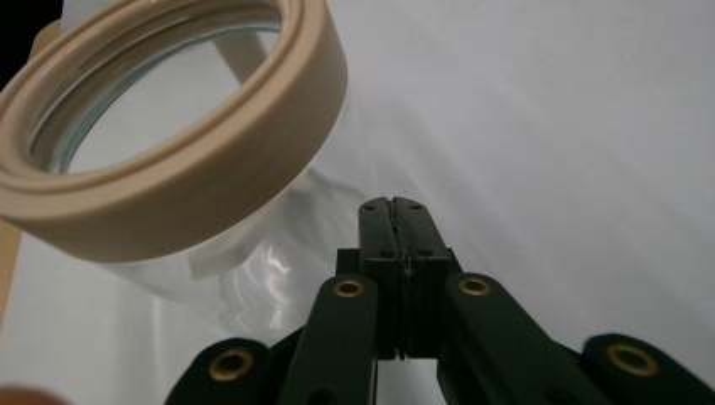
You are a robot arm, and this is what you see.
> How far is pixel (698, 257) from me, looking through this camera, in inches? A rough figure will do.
5 inches
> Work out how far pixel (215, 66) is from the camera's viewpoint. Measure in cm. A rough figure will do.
25 centimetres
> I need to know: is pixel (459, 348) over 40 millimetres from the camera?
Yes
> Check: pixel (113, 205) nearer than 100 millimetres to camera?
Yes
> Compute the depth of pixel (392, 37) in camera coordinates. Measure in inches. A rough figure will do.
9 inches
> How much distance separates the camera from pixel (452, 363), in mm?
68 millimetres
